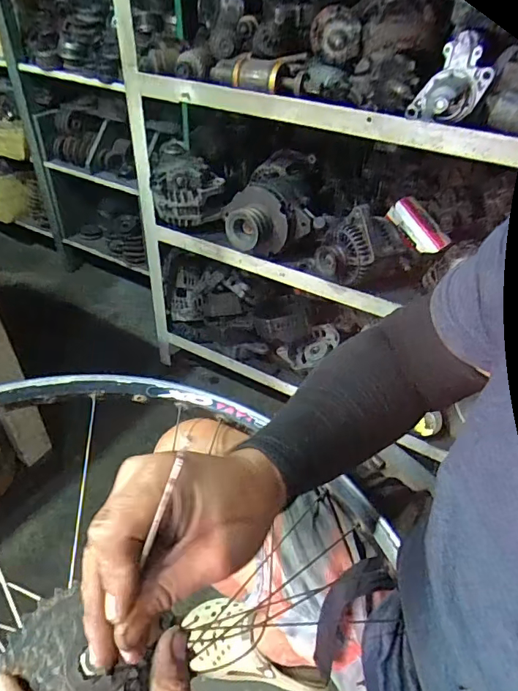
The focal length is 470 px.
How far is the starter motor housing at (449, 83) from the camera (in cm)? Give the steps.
Edges: (476, 32), (422, 120)
True size ≈ 15.1 cm
Size in the image = √((476 − 422)² + (120 − 32)²) = 103 px
Depth = focal length × true size / size in the image = 470 × 15.1 / 103 = 68.9 cm
